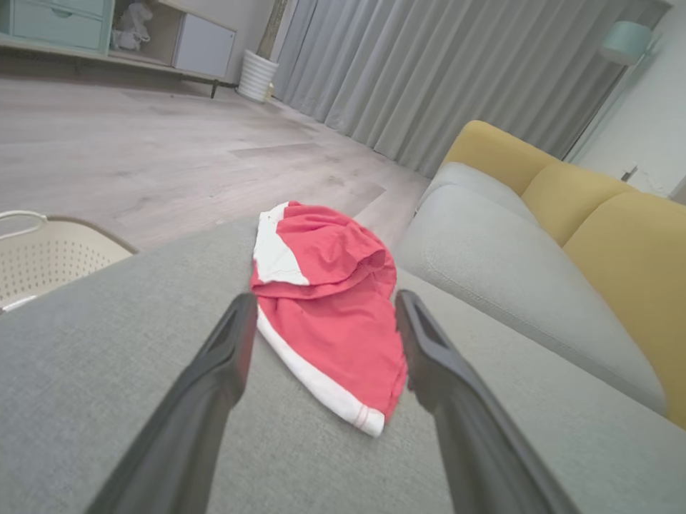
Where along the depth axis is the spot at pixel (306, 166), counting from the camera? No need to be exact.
roughly 217 centimetres
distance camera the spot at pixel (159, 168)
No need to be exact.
roughly 131 centimetres
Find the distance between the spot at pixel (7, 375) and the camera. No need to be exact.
roughly 18 centimetres
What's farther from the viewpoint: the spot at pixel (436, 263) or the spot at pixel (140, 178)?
the spot at pixel (140, 178)
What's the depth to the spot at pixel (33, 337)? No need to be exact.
roughly 20 centimetres
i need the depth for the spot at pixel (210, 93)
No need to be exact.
roughly 282 centimetres
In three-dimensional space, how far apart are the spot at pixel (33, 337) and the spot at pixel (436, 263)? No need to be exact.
roughly 63 centimetres
